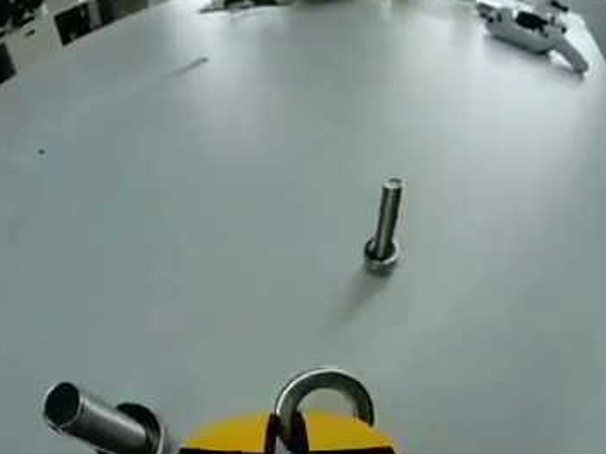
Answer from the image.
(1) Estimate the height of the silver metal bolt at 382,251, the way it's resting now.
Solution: 2.4 inches
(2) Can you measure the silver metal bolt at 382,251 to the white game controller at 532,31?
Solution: 25.7 inches
